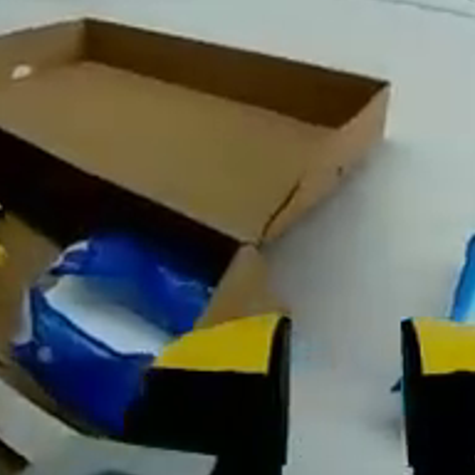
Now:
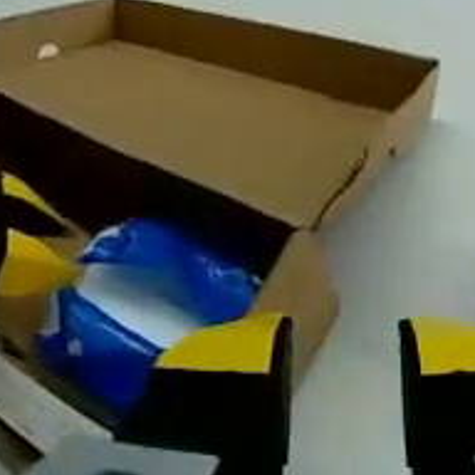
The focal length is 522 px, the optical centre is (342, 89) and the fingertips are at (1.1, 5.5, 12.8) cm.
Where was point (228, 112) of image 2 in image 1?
[189, 132]
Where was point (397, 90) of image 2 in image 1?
[345, 110]
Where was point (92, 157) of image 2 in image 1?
[64, 179]
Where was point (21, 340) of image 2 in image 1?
out of view
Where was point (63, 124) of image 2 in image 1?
[31, 144]
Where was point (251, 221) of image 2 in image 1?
[203, 236]
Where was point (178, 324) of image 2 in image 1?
[139, 332]
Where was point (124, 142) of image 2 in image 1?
[87, 161]
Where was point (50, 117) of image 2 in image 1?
[20, 137]
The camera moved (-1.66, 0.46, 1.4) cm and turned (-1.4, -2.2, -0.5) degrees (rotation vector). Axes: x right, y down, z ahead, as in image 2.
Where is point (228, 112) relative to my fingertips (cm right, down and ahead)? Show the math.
Match in image 1: (189, 132)
Lens distortion: too large to triangulate
Depth ≈ 32.1 cm
Right of the camera = (x − centre x) × depth ÷ focal length = (228 − 342) × 32.1 ÷ 522 = -7.0 cm
Down from the camera = (y − centre y) × depth ÷ focal length = (112 − 89) × 32.1 ÷ 522 = 1.4 cm
From the fingertips = (right, down, depth) − fingertips = (-7.0, 1.4, 32.1) − (1.1, 5.5, 12.8) = (-8.1, -4.1, 19.3) cm
Between the fingers? no
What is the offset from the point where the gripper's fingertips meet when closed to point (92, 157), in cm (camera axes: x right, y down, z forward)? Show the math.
Match in image 1: (64, 179)
Lens distortion: too large to triangulate
Depth ≈ 26.9 cm
Right of the camera ≈ -14.1 cm
Down from the camera ≈ 3.8 cm
From the fingertips = (right, down, depth) − fingertips = (-14.1, 3.8, 26.9) − (1.1, 5.5, 12.8) = (-15.2, -1.7, 14.1) cm
Between the fingers? no
